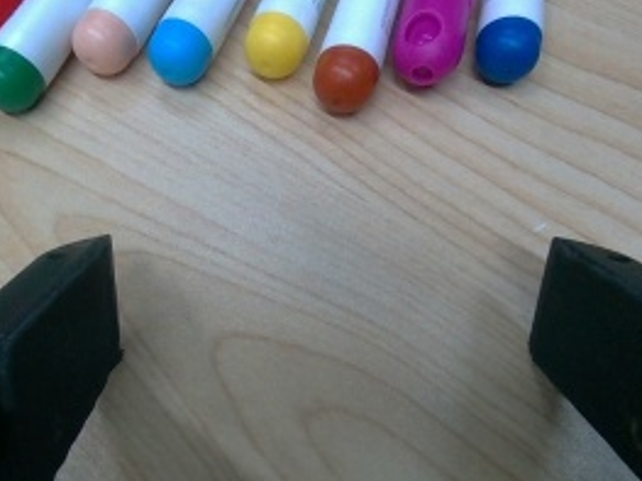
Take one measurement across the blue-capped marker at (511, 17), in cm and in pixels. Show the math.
Actual size ≈ 1.4 cm
Edges: (480, 16), (544, 19)
Apparent size = √((544 − 480)² + (19 − 16)²) = 64 px
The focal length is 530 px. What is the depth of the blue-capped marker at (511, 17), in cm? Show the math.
Depth = focal length × actual size / apparent size = 530 × 1.4 / 64 = 11.6 cm
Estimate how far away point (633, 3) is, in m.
0.148
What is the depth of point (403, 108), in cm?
13.0
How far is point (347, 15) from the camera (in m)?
0.124
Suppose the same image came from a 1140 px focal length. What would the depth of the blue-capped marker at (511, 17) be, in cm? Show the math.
Depth = focal length × actual size / apparent size = 1140 × 1.4 / 64 = 24.9 cm
